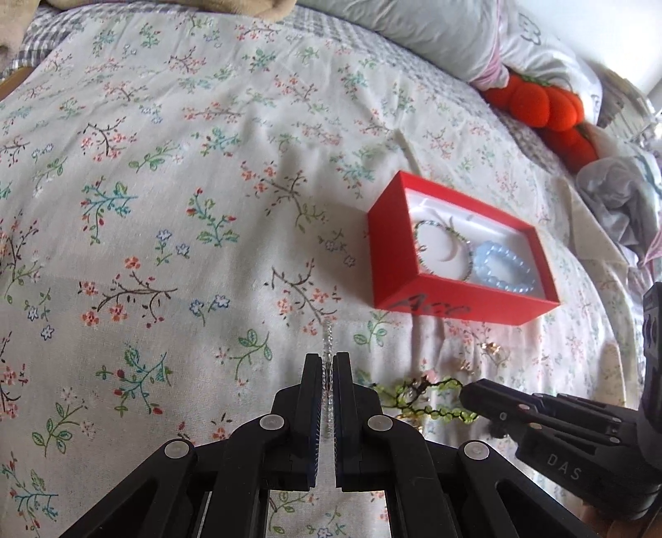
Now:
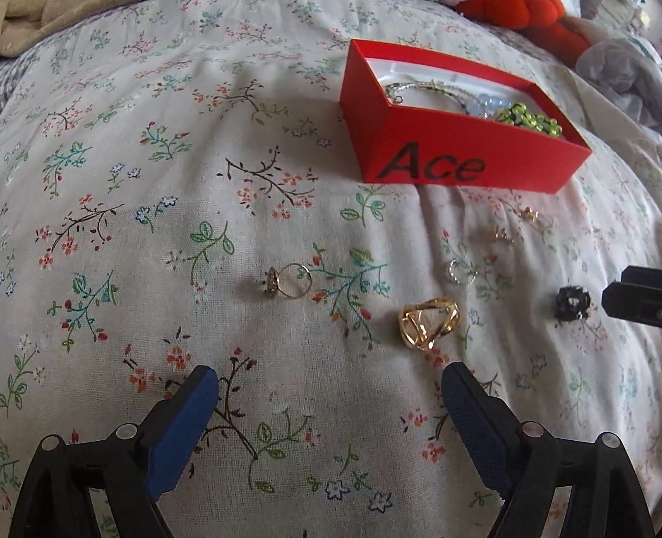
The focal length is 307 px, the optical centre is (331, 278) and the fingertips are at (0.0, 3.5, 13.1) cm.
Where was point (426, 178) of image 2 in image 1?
[422, 311]
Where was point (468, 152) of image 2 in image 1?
[461, 303]
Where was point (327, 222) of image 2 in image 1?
[342, 344]
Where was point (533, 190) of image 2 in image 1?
[502, 323]
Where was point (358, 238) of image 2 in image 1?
[363, 361]
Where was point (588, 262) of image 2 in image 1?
[528, 388]
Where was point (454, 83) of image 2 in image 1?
[468, 223]
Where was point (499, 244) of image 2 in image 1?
[462, 374]
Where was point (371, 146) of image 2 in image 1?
[391, 288]
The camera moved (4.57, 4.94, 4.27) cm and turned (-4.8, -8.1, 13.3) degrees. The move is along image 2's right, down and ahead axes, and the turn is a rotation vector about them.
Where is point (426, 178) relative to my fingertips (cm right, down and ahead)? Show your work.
In image 1: (422, 311)
Lens distortion: too large to triangulate
Depth: about 17.8 cm
Right of the camera: about 5.9 cm
Down from the camera: about -6.3 cm
Offset = (right, down, depth) - fingertips = (5.9, -6.3, 17.8) - (0.0, 3.5, 13.1) = (5.9, -9.8, 4.7) cm
Between the fingers? no
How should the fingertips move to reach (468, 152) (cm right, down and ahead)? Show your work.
In image 1: (461, 303)
Lens distortion: too large to triangulate
Depth: about 15.8 cm
Right of the camera: about 8.2 cm
Down from the camera: about -7.5 cm
Offset = (right, down, depth) - fingertips = (8.2, -7.5, 15.8) - (0.0, 3.5, 13.1) = (8.2, -11.0, 2.7) cm
Between the fingers? no
